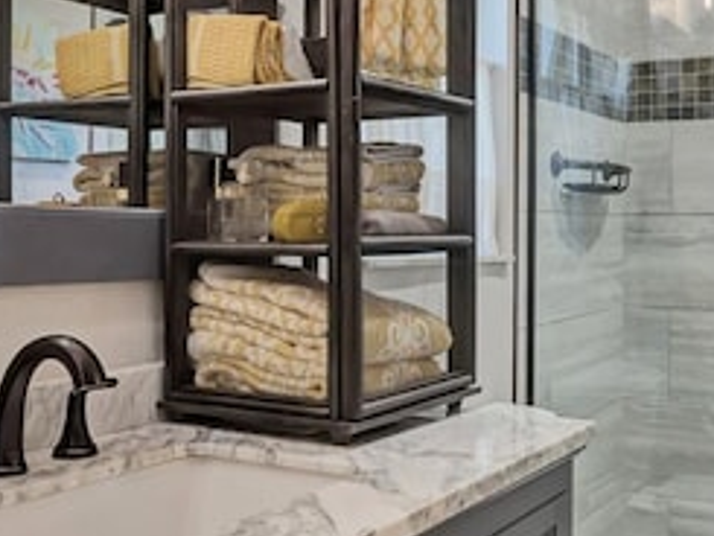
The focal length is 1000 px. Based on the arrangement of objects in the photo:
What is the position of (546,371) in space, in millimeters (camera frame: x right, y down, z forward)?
(527, 284, 2715)

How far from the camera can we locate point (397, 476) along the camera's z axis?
4.04ft

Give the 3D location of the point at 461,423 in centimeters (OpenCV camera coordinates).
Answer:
(16, 24, 153)

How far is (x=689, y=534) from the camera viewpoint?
296cm

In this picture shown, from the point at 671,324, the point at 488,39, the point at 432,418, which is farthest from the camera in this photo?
the point at 671,324

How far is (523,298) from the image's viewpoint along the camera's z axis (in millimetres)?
2643

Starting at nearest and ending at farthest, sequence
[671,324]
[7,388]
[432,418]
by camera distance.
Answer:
[7,388]
[432,418]
[671,324]

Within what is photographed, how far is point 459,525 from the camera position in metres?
1.23

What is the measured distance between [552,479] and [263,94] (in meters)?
0.70

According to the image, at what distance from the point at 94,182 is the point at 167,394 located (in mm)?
330

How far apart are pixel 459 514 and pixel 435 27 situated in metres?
0.87

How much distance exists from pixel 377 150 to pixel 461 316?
326 mm

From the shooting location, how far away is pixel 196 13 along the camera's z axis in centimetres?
157

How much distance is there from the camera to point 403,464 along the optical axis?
129 centimetres

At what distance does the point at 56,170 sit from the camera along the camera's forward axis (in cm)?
143

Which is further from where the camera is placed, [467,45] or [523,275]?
[523,275]

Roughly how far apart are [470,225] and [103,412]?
64 cm

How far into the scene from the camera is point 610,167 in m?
2.96

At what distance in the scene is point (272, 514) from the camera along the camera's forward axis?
109 centimetres

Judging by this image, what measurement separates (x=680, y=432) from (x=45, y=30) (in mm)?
2253

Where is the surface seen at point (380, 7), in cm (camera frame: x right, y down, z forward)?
(5, -47, 177)

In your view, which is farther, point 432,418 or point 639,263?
point 639,263
